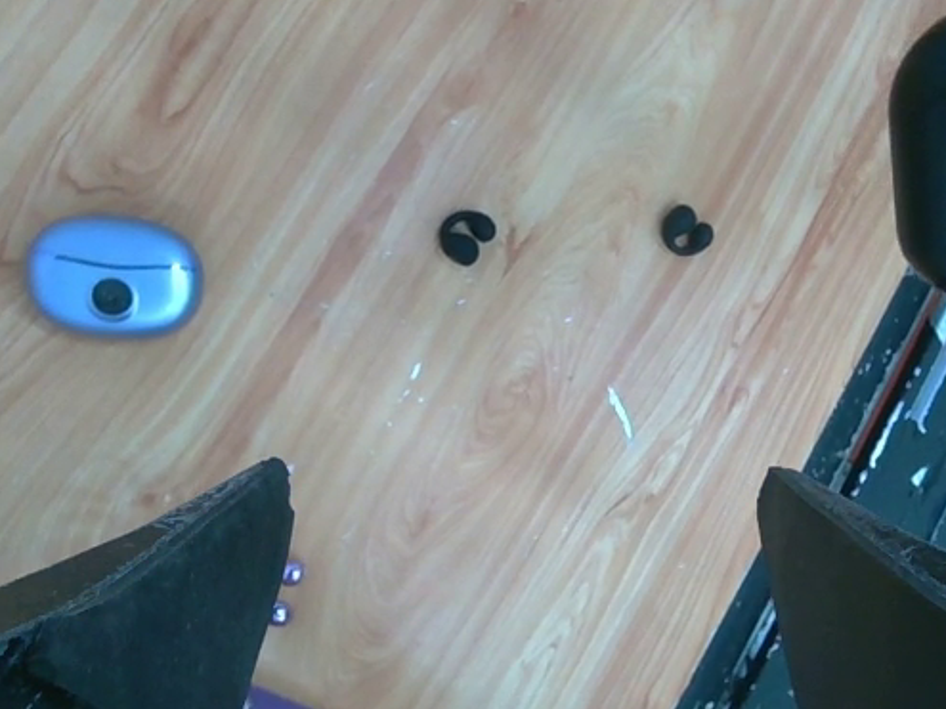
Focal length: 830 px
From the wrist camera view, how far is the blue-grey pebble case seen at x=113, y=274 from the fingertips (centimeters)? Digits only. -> 23.2
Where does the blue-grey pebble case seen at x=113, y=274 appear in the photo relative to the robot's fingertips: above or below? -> above
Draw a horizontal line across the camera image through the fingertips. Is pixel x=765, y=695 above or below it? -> below
